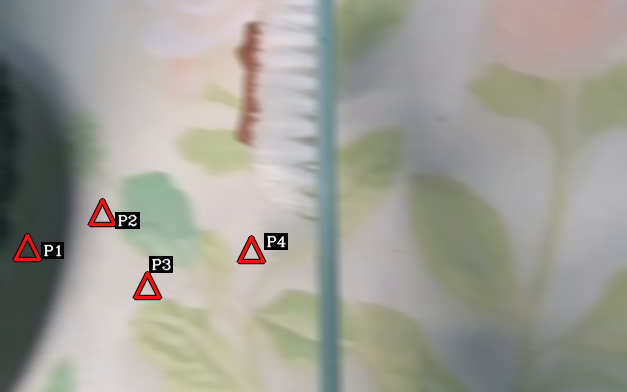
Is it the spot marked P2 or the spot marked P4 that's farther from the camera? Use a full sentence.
In terms of distance to the camera, between the spot marked P2 and the spot marked P4 the larger belongs to the spot marked P2.
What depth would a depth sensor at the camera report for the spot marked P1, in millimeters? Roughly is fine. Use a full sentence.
From the lens, the spot marked P1 is about 196 mm away.
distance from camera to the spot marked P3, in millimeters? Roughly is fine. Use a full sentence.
The spot marked P3 sits 185 mm from the camera.
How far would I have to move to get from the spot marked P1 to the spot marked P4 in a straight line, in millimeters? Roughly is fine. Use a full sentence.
The segment joining the spot marked P1 and the spot marked P4 has a length of 99 mm.
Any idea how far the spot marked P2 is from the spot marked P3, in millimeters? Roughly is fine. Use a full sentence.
A string stretched from the spot marked P2 to the spot marked P3 would measure 41 mm.
